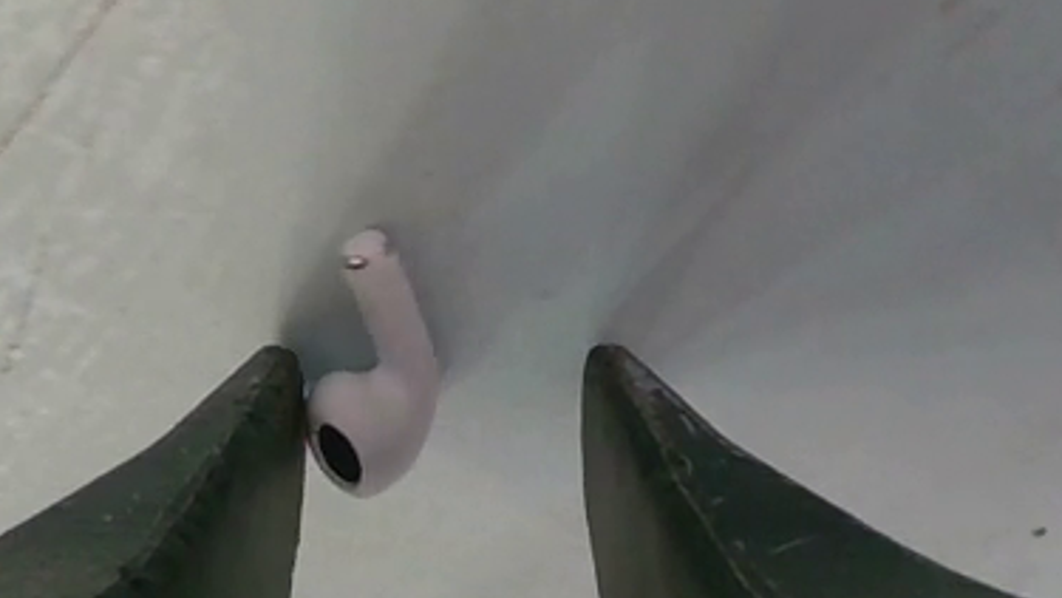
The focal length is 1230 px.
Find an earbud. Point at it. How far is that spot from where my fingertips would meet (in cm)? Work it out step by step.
Where the fingertips would meet: at (437, 370), depth ≈ 14.9 cm
Earbud: at (369, 406), depth ≈ 14.5 cm
Forward = object depth − fingertip depth = 14.5 − 14.9 = -0.4 cm
Right of the fingertips ≈ -0.8 cm
Down from the fingertips ≈ 0.4 cm
Straight-line distance = √(forward² + right² + down²) = √((-0.4)² + (-0.8)² + 0.4²) = 1.0 cm
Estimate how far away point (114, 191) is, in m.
0.136
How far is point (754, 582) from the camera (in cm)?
7.7
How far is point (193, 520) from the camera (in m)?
0.091
